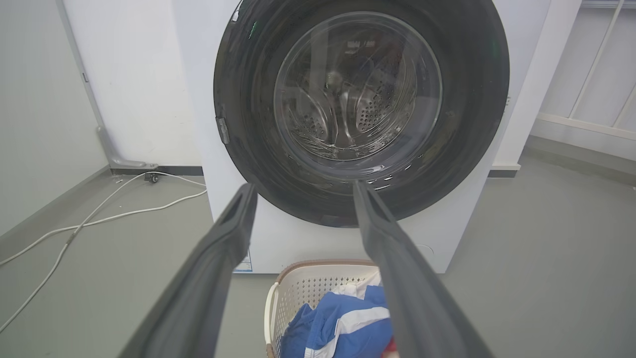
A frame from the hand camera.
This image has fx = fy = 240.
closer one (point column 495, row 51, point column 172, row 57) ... point column 495, row 51
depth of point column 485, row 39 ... 0.356m
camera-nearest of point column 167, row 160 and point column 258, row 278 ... point column 258, row 278
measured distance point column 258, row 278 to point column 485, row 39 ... 0.727m
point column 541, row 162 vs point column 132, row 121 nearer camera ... point column 132, row 121
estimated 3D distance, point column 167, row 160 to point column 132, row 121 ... 0.220m
